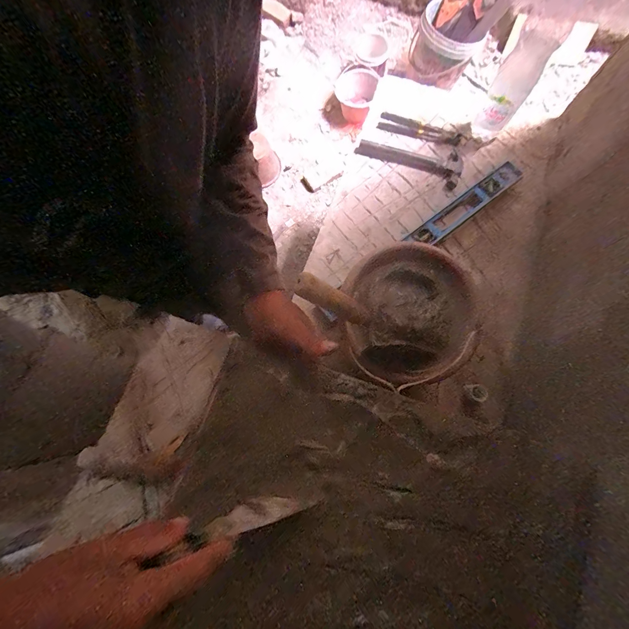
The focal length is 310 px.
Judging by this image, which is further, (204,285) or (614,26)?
(614,26)

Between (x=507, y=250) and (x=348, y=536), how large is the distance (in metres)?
0.711

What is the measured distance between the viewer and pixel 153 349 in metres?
0.495

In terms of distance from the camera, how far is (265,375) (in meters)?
0.404

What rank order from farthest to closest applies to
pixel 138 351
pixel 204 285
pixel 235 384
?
pixel 138 351 > pixel 204 285 > pixel 235 384

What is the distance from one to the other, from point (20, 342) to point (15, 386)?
0.374 ft

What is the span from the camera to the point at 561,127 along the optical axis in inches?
33.20

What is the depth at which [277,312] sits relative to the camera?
39.5 cm

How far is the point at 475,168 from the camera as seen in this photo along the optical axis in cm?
81.8

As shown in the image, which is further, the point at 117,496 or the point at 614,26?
the point at 614,26

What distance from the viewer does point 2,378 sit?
76.7 centimetres

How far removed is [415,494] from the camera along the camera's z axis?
0.377 metres

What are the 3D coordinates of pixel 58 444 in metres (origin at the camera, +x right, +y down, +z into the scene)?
(-0.680, 0.344, 0.809)

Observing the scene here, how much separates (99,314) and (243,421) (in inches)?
12.37

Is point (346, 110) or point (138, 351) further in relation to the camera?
point (346, 110)

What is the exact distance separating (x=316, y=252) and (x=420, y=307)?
0.307 m

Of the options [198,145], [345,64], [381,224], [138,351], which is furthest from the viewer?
[345,64]

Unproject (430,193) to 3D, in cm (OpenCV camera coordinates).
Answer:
(29.9, -31.2, 79.0)

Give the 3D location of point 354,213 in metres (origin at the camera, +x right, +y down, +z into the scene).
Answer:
(0.102, -0.255, 0.775)

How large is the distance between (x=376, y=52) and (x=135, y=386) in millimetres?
2347

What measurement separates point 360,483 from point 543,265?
2.208ft

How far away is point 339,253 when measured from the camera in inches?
29.28

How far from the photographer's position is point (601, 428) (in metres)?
0.528
